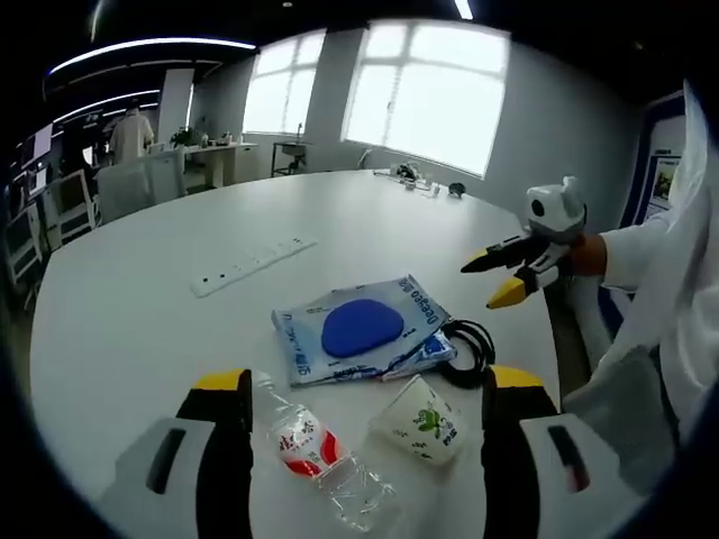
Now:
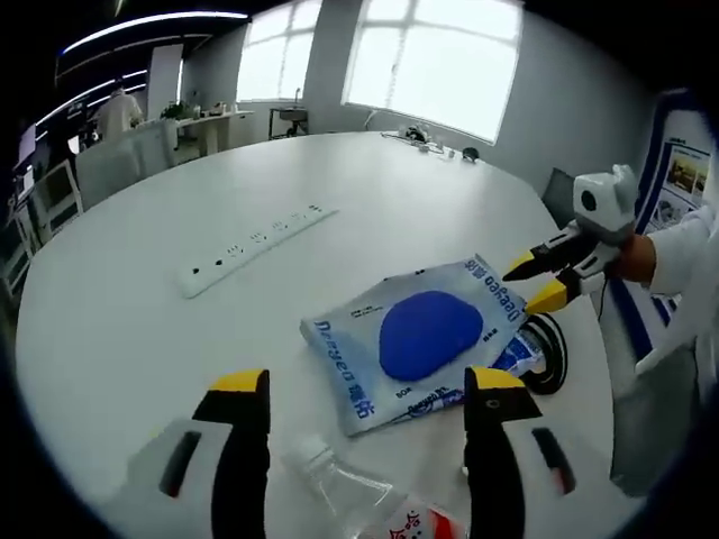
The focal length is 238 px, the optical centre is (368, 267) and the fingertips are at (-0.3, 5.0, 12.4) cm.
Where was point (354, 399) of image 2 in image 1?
[298, 362]
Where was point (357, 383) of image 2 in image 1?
[302, 353]
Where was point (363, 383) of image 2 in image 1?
[307, 354]
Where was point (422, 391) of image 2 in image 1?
[347, 364]
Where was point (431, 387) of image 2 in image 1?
[354, 363]
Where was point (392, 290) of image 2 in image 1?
[337, 298]
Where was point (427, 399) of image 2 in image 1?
[349, 370]
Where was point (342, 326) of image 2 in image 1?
[299, 318]
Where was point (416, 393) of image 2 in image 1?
[342, 365]
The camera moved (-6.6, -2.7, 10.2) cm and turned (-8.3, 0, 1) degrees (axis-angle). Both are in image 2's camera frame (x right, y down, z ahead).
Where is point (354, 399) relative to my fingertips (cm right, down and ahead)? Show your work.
Match in image 1: (298, 362)
Lens distortion: noticeable, but triangulation still works here
With the camera's turn undone = (298, 362) rotated by (8.3, 0, -1) degrees = (302, 325)
Disparity in y = 325 - 399 = -74 px
Pixels from centre = 325 - 267 = 58 px
Depth = (focal length * move down - pixels from centre * move ahead) / disparity = (238 * (-2.7) - 58 * 10.2) / (-74) = (-642.6 - 591.6) / (-74) = -1234.2 / (-74) = 16.7 cm
Right of the camera: about -1.1 cm
Down from the camera: about 10.4 cm
From the fingertips = (right, down, depth) - fingertips = (-1.1, 10.4, 16.7) - (-0.3, 5.0, 12.4) = (-0.8, 5.4, 4.3) cm
Between the fingers? no
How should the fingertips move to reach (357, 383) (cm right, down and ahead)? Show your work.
Match in image 1: (302, 353)
Lens distortion: small
With the camera's turn undone = (302, 353) rotated by (8.3, 0, -1) degrees = (306, 317)
Disparity in y = 317 - 383 = -66 px
Pixels from centre = 317 - 267 = 50 px
Depth = (focal length * move down - pixels from centre * move ahead) / disparity = (238 * (-2.7) - 50 * 10.2) / (-66) = (-642.6 - 510) / (-66) = -1152.6 / (-66) = 17.5 cm
Right of the camera: about -0.9 cm
Down from the camera: about 9.4 cm
From the fingertips = (right, down, depth) - fingertips = (-0.9, 9.4, 17.5) - (-0.3, 5.0, 12.4) = (-0.6, 4.4, 5.1) cm
Between the fingers? no
